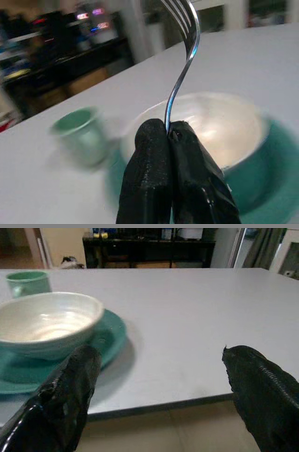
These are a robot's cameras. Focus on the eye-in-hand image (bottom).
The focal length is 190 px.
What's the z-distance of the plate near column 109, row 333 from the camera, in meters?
0.311 meters.
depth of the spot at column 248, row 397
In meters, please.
0.079 meters.
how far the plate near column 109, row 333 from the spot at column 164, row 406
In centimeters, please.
14.8 centimeters.
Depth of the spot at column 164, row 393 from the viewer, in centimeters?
23.8 centimeters.
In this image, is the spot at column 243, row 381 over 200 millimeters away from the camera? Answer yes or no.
No.
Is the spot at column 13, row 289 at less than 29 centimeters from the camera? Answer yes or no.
No.
